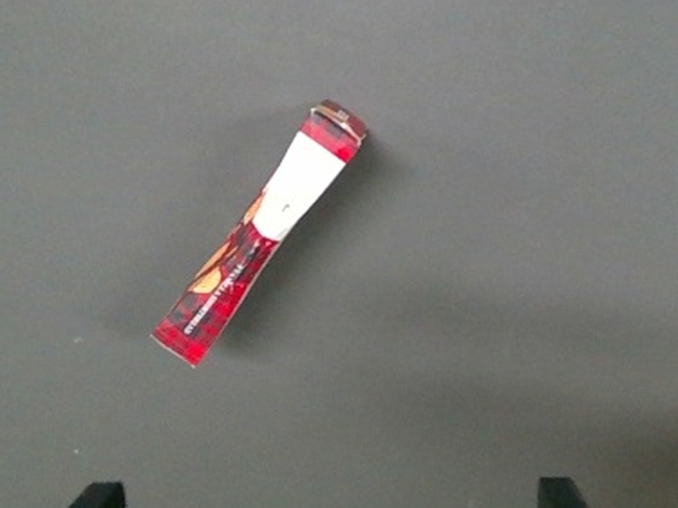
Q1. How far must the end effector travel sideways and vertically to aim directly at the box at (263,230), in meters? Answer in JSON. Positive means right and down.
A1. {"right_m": -0.066, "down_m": -0.020}

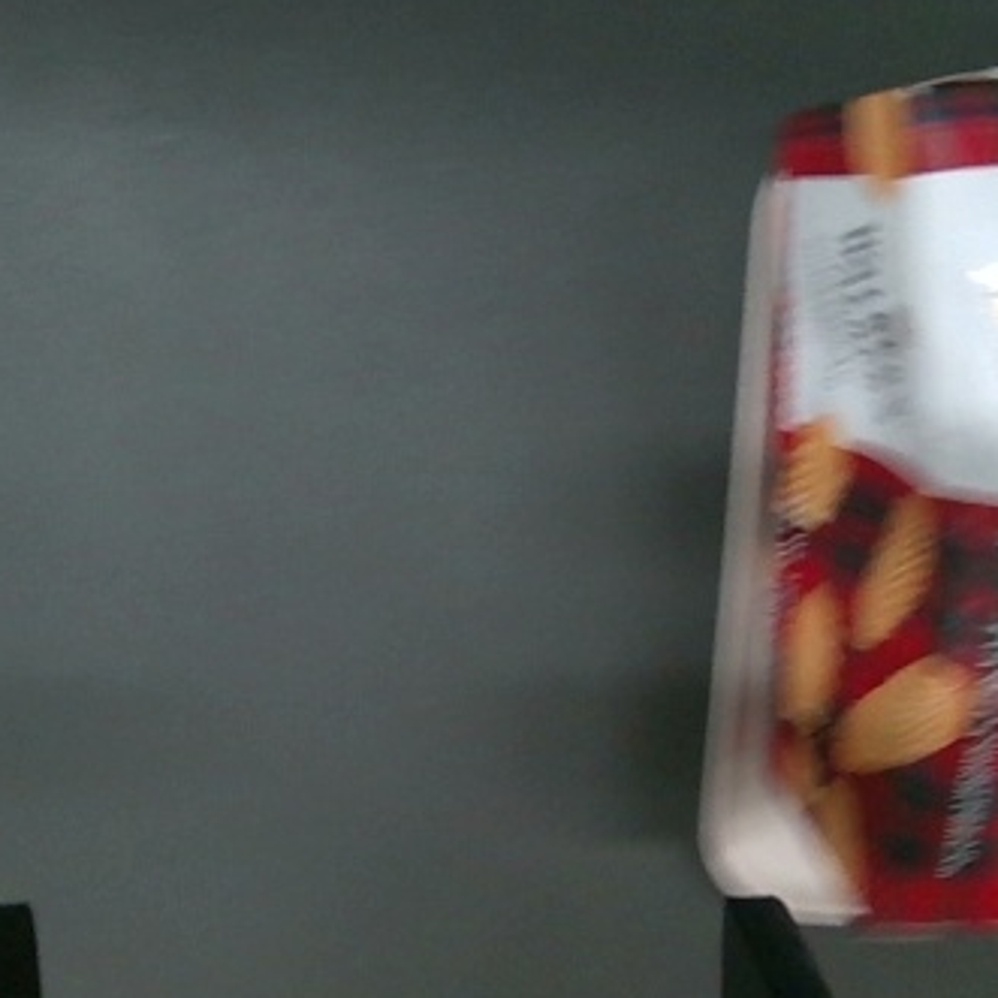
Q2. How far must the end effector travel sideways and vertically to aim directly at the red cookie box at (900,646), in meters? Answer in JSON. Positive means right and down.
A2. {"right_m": 0.115, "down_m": -0.009}

